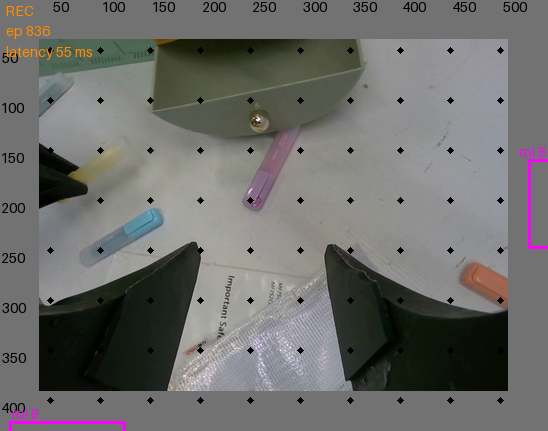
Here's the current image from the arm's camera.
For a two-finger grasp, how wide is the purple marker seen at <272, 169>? about 0.9 inches
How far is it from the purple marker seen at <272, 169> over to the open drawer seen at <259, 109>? about 2.7 inches
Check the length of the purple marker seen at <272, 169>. about 4.2 inches
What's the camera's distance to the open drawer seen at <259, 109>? about 11.6 inches
